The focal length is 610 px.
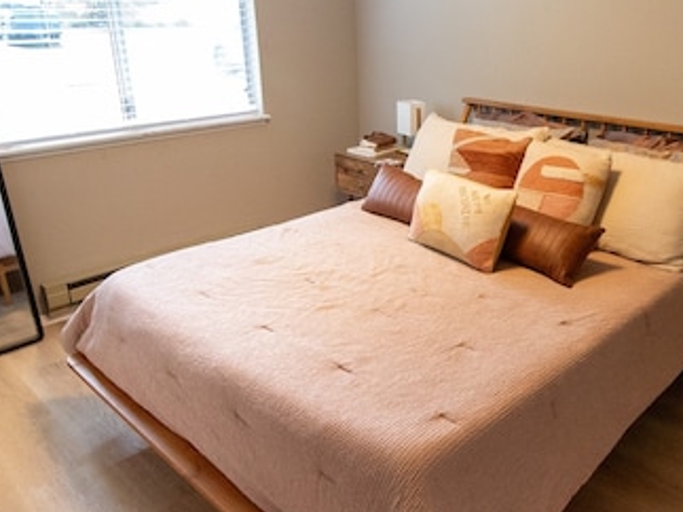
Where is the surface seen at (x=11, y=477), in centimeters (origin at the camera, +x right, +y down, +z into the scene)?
(-108, 74, 230)

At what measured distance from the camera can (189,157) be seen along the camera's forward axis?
365cm

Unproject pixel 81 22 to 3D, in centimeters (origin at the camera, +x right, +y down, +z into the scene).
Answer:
(-123, -114, 319)

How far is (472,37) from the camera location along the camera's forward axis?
332cm

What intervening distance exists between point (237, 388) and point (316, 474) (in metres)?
0.34

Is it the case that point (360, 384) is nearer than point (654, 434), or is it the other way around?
point (360, 384)

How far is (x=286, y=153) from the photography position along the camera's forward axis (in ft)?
13.1

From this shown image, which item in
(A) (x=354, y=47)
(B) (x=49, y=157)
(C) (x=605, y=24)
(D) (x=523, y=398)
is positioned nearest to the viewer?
(D) (x=523, y=398)

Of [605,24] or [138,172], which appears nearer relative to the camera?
[605,24]

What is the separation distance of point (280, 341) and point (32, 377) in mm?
1597

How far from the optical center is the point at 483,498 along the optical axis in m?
1.34

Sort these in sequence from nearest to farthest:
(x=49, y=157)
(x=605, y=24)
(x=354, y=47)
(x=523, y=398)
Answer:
(x=523, y=398)
(x=605, y=24)
(x=49, y=157)
(x=354, y=47)

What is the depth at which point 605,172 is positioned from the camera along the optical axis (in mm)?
2275

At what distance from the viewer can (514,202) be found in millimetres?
2233

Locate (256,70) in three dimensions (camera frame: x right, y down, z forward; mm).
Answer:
(-475, -1107, 3756)

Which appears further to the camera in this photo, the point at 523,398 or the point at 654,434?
the point at 654,434

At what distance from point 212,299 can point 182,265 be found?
0.33 m

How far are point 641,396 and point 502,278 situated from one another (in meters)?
0.61

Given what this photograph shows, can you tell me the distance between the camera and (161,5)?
11.2 feet

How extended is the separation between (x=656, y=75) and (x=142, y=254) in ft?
9.34

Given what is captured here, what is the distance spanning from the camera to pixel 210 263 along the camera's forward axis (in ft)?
7.79

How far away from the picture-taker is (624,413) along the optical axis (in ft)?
5.83

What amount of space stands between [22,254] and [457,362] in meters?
2.36
